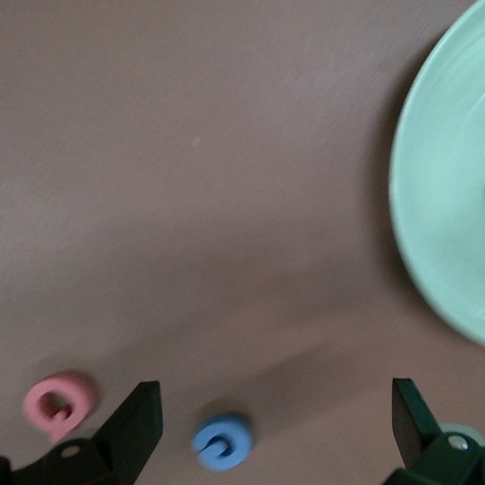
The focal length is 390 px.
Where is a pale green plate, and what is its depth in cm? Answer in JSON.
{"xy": [462, 293], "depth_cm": 21.7}
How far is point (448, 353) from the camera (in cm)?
23.7
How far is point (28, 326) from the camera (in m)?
0.21
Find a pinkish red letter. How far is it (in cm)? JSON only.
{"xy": [58, 402], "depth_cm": 22.0}
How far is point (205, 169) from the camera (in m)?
0.20
